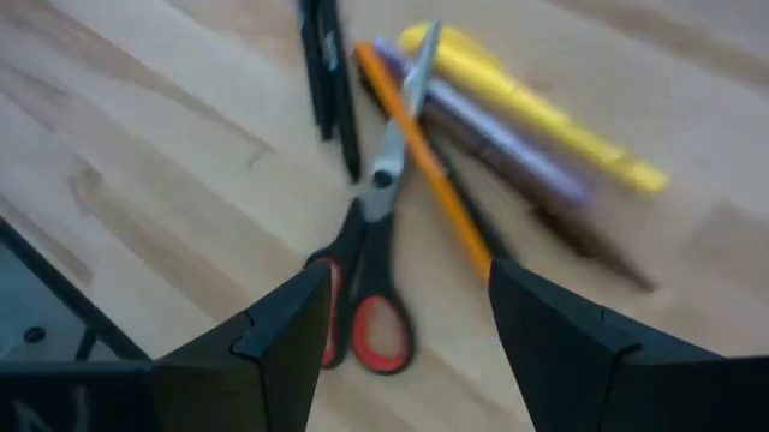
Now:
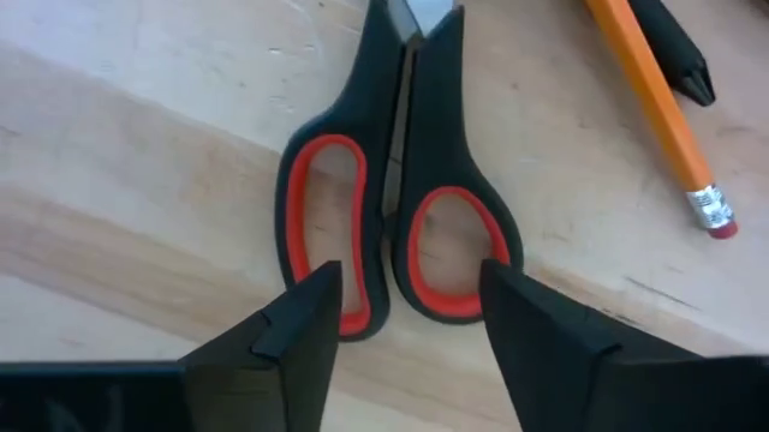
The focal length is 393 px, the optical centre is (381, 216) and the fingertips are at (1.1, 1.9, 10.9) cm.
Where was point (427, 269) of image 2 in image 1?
[368, 338]
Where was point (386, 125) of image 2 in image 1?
[355, 257]
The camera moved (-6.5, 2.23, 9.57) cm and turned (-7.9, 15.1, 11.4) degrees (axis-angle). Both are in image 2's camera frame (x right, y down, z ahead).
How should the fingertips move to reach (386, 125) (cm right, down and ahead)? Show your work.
Match in image 1: (355, 257)
Lens distortion: small
Without the rotation = (355, 257) rotated by (7.9, -15.1, -11.4) degrees = (251, 219)
Parallax in x = 251 − 386 = -135 px
Pixels from centre = 251 − 381 = -130 px
Depth = (focal length × move right − pixels from centre × move ahead) ÷ parallax = (393 × (-6.5) − (-130) × 9.57) ÷ (-135) = (-2554.5 − (-1244.1)) ÷ (-135) = -1310.4 ÷ (-135) = 9.7 cm
Right of the camera = (x − centre x) × depth ÷ focal length = (386 − 381) × 9.7 ÷ 393 = 0.1 cm
Down from the camera = (y − centre y) × depth ÷ focal length = (125 − 216) × 9.7 ÷ 393 = -2.2 cm
Offset = (right, down, depth) − fingertips = (0.1, -2.2, 9.7) − (1.1, 1.9, 10.9) = (-1.0, -4.1, -1.2) cm
Would closing now pinch that exact spot? no
